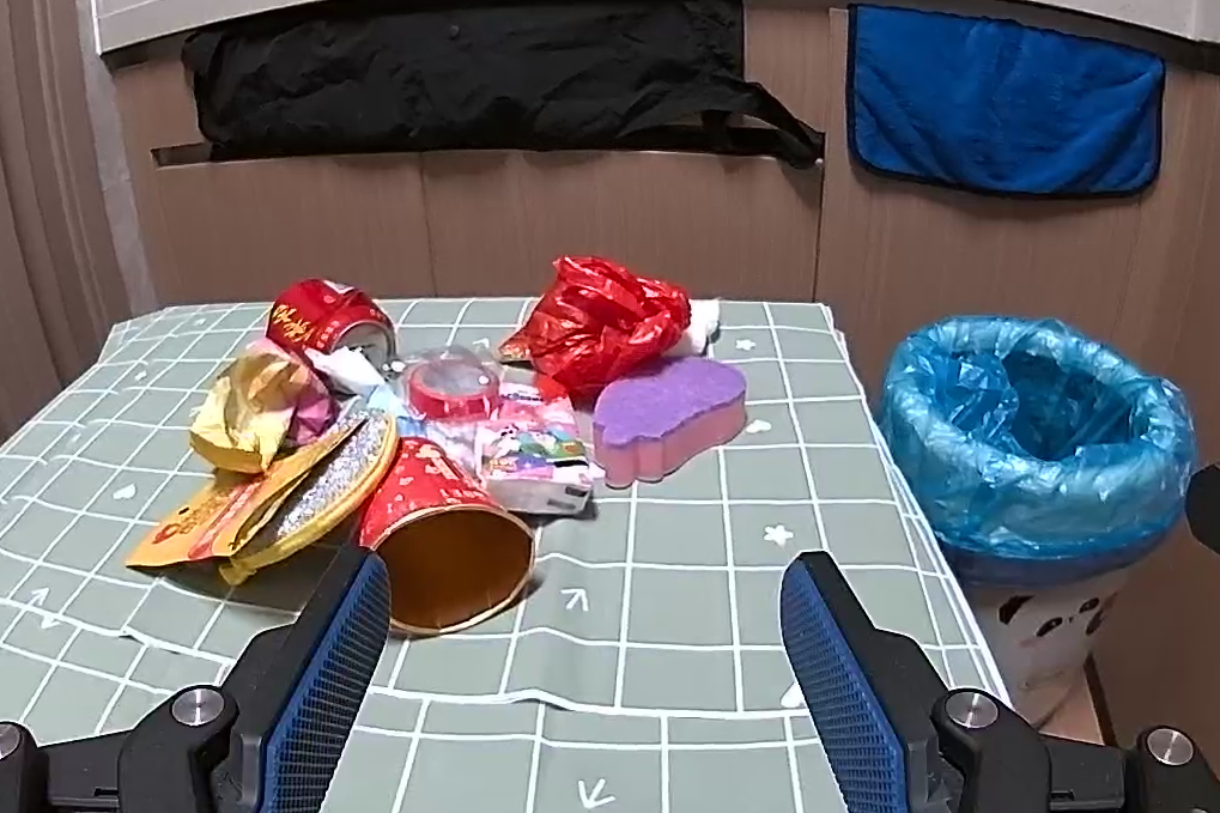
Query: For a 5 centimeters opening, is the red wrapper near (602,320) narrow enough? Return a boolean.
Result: false
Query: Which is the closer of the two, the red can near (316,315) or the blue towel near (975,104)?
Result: The red can sits closer.
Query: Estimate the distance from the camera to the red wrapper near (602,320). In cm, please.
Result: Roughly 43.6 centimeters.
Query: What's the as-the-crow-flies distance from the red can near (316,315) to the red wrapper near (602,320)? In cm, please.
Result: Estimated: 20.6 centimeters.
